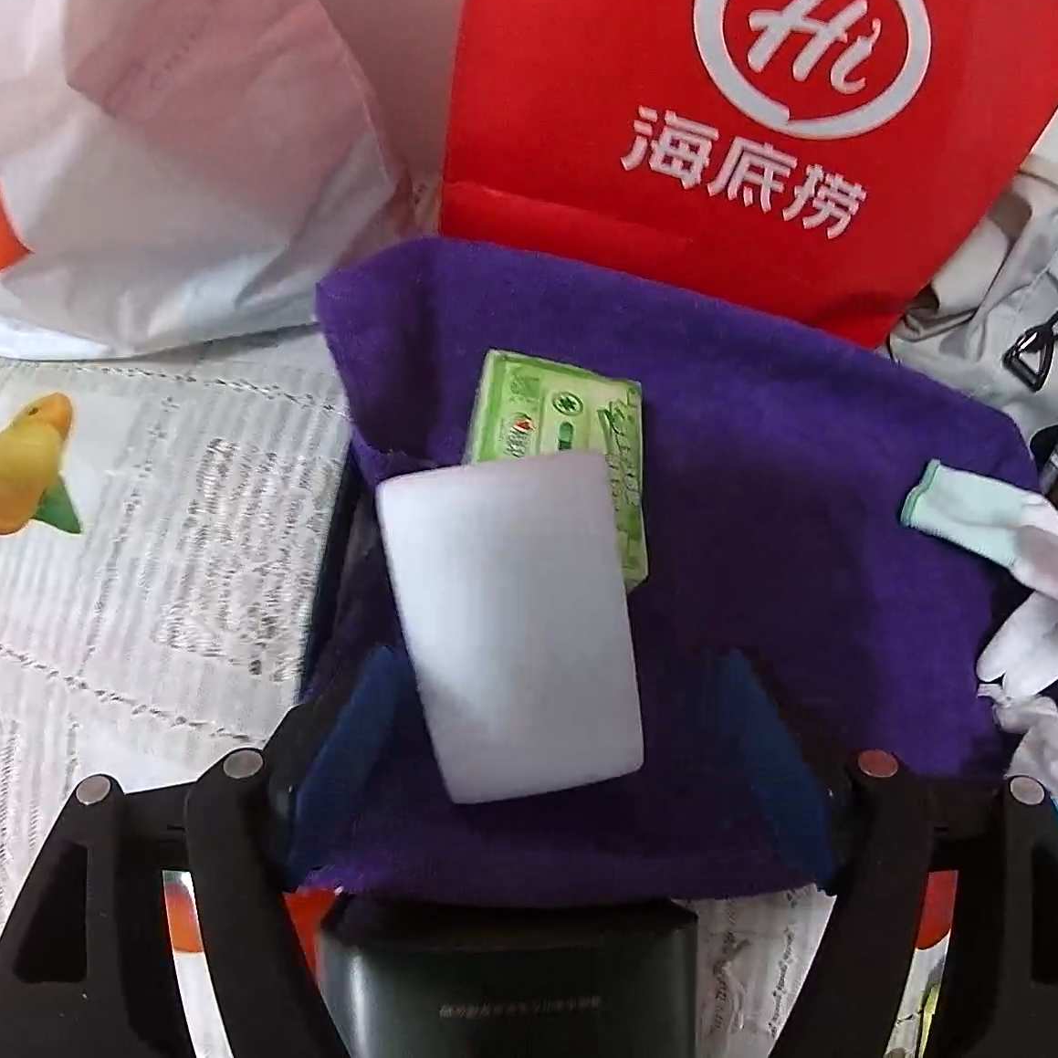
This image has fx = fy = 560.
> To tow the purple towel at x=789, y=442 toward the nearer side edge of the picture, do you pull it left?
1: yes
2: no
2
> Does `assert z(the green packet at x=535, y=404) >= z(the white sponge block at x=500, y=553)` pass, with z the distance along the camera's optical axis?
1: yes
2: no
1
